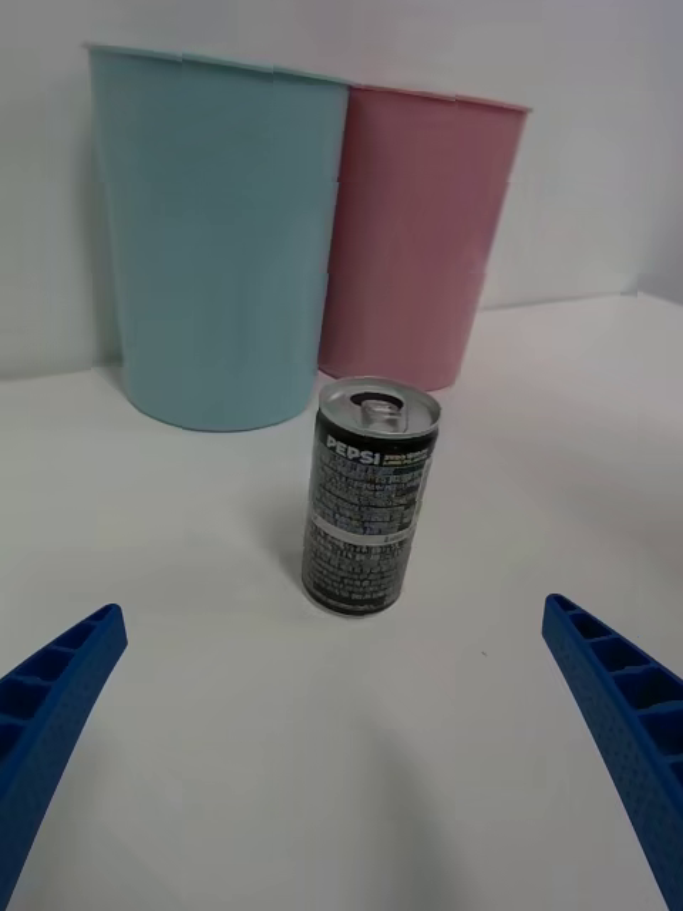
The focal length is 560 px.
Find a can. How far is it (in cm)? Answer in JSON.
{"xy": [364, 498], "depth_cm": 23.3}
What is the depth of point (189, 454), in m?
0.38
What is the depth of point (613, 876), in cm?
17.8
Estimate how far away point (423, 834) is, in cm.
18.5
